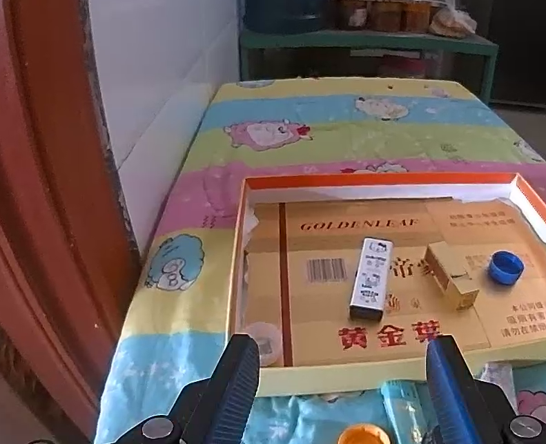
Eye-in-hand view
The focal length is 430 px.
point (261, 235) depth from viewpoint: 39.3 cm
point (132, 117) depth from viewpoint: 40.0 cm
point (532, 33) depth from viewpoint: 186.5 cm
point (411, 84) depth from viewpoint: 78.3 cm
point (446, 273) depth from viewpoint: 31.4 cm
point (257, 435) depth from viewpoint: 23.8 cm
